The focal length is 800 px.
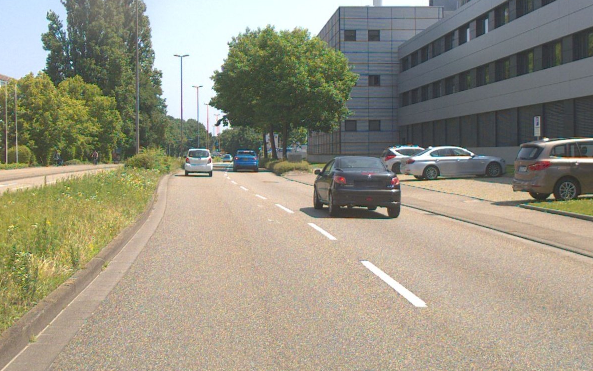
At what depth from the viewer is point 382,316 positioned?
7.69m

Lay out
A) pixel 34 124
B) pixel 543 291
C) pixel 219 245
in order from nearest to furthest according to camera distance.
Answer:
pixel 543 291
pixel 219 245
pixel 34 124

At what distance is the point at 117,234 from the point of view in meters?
12.4

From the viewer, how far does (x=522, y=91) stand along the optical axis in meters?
47.9

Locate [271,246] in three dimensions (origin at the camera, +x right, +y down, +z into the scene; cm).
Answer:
(-41, 94, 1313)

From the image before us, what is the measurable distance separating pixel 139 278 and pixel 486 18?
49435 mm

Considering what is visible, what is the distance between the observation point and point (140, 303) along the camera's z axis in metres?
8.08

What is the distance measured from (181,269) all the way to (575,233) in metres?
8.18

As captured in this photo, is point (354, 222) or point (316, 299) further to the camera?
point (354, 222)

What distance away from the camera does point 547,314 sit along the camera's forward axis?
26.0ft

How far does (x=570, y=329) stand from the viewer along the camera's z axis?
727 cm

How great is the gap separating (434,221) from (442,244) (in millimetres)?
4715

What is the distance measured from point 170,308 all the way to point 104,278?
6.65 feet

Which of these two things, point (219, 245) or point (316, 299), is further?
point (219, 245)

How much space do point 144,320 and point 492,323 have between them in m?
3.16

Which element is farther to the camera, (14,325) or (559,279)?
(559,279)

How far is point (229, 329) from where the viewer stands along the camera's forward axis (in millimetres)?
6957

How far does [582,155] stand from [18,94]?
6231 cm

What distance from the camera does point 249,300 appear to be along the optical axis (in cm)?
834

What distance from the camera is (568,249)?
13296 millimetres

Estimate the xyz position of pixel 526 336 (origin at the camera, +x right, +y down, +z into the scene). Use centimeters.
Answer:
(197, 123, 709)

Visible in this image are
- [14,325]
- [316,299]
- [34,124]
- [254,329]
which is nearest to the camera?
[14,325]

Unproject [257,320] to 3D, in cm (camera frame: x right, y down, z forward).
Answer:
(-35, 116, 731)
